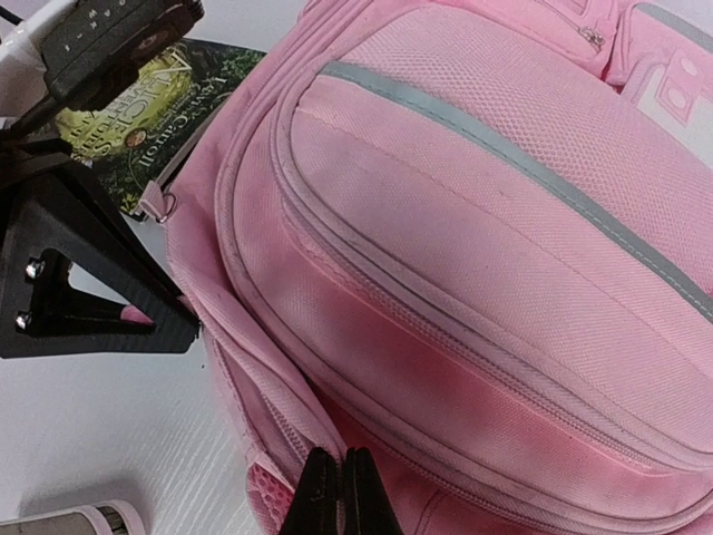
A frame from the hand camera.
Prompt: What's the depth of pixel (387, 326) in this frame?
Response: Approx. 0.108 meters

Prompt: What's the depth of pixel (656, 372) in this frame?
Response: Approx. 0.090 meters

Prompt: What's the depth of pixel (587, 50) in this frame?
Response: Approx. 0.152 meters

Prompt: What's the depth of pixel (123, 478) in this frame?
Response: Approx. 0.149 meters

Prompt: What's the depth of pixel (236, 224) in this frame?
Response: Approx. 0.121 meters

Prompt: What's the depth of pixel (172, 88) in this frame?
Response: Approx. 0.234 meters

